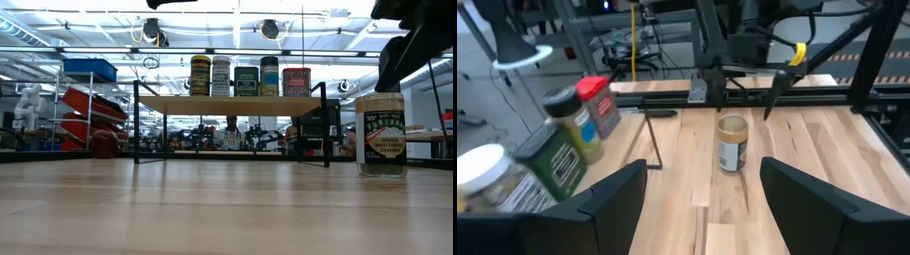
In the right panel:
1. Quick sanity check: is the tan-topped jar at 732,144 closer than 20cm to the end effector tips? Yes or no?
no
